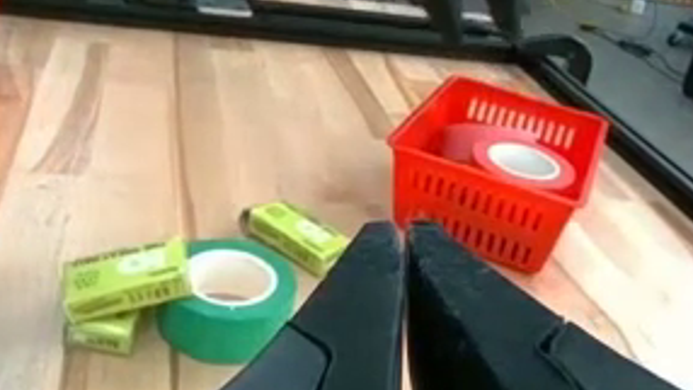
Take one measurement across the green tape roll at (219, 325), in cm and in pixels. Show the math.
True span ≈ 6.0 cm
Opposite edges: (203, 360), (256, 246)
Span in pixels = sqrt((256 - 203)^2 + (360 - 246)^2) = 126 px
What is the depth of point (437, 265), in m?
0.09
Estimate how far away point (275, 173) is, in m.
0.52
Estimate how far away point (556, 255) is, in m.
0.49
